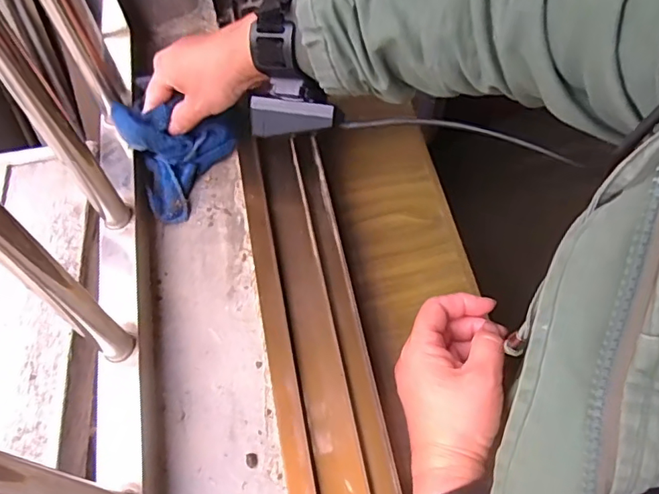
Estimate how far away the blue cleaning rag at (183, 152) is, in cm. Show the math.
Edges: (110, 117), (240, 117)
Real size ≈ 11.5 cm
Size in pixels = 240 − 110 = 130 px
Focal length ≈ 520 px
Distance = focal length × real size ÷ size in pixels = 520 × 11.5 ÷ 130 = 46.0 cm
